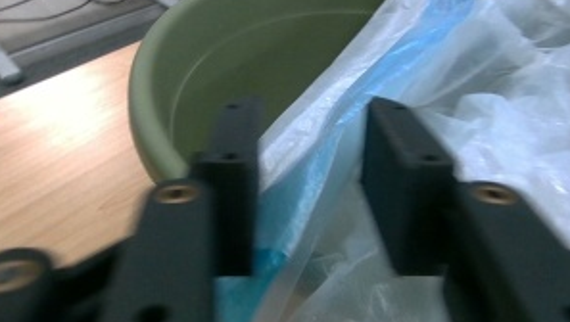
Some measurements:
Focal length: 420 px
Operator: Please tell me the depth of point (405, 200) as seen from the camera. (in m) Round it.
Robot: 0.08m.
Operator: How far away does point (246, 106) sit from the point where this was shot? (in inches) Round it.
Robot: 4in.
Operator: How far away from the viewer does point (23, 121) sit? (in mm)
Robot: 424mm.
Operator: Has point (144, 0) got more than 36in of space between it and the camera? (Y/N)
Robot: Y.
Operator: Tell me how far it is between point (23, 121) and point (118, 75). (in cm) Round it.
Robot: 11cm.
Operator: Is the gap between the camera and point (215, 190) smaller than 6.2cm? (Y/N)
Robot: N.
